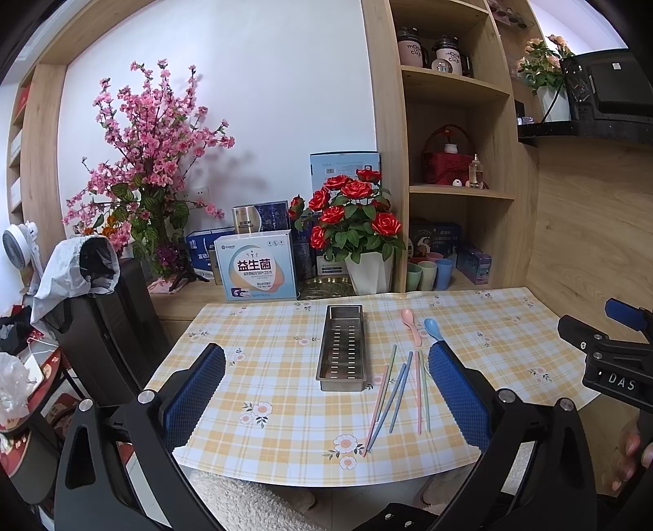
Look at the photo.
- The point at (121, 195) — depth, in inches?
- Roughly 29.1 in.
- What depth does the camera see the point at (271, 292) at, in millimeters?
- Roughly 888 mm.
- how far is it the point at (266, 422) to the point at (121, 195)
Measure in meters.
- Roughly 0.993 m.
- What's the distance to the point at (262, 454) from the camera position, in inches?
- Roughly 12.7 in.
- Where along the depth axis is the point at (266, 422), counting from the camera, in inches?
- Roughly 15.3 in.
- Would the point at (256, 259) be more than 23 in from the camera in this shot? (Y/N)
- Y.
